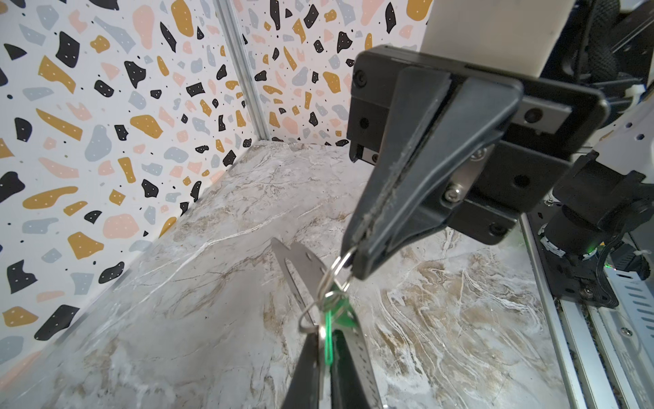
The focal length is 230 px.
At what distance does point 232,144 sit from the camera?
73.0 centimetres

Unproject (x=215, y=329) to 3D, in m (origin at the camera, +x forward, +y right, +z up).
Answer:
(0.363, -0.169, -0.168)

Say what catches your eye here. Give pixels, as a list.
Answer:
- thin wire ring (336, 271)
- green key (342, 315)

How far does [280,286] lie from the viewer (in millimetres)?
401

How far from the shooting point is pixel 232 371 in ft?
1.051

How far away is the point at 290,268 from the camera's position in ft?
1.386

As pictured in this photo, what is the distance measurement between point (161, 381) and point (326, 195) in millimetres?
421

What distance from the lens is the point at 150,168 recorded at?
1.679 ft

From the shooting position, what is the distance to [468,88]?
84 millimetres

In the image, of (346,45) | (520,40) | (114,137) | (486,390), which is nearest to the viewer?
(520,40)

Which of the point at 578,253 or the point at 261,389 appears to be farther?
the point at 578,253

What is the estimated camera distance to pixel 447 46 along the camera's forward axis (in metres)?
0.108

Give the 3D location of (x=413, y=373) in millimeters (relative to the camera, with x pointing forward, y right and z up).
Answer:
(293, 116, -189)

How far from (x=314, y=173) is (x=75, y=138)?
461mm

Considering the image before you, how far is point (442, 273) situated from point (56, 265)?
65.7cm

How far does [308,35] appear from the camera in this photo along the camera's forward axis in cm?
59.5

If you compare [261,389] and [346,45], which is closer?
[261,389]

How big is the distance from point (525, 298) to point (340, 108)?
23.50 inches
